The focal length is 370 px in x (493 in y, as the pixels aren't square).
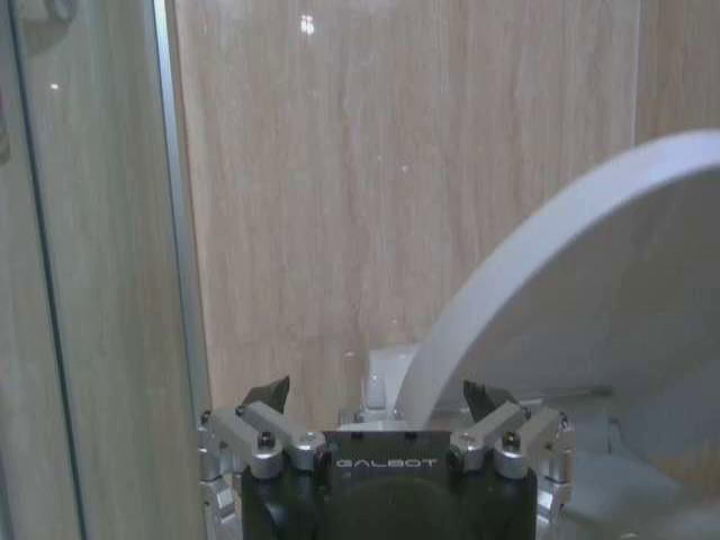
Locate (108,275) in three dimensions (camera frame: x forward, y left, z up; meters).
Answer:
(0.610, 0.434, 0.000)

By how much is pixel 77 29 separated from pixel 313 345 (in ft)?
2.063

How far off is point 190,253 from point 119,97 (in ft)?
0.856

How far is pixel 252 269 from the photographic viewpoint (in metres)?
0.832

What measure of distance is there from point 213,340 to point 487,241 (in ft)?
2.195

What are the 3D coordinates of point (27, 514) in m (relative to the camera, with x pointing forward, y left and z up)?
(0.441, 0.412, -0.220)

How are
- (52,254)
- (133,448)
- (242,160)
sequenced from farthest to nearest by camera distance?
1. (242,160)
2. (133,448)
3. (52,254)

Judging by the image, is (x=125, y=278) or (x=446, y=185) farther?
(x=446, y=185)

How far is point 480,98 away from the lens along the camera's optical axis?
82.4 cm

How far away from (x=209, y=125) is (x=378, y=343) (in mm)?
530

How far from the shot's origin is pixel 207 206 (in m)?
0.811

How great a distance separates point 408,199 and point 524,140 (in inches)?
11.48

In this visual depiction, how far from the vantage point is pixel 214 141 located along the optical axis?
796 millimetres

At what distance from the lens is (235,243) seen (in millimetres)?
823

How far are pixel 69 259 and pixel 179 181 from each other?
0.887ft

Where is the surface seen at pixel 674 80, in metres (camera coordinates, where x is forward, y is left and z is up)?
(0.759, -0.652, 0.307)

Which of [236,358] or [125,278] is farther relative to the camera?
[236,358]

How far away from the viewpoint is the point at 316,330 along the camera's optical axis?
2.813ft

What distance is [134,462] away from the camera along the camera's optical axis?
645 millimetres

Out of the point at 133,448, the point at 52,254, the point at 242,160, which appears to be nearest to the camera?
the point at 52,254

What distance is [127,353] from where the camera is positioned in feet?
2.120

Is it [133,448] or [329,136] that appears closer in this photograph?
[133,448]

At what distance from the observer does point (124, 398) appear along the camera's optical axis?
0.630m
